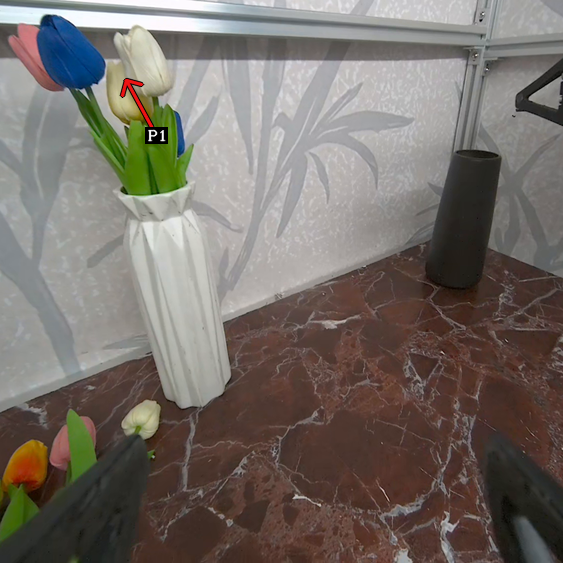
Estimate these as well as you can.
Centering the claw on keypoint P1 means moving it 0.146 meters to the left and 0.088 meters up.
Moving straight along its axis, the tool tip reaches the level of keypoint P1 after 0.241 meters.
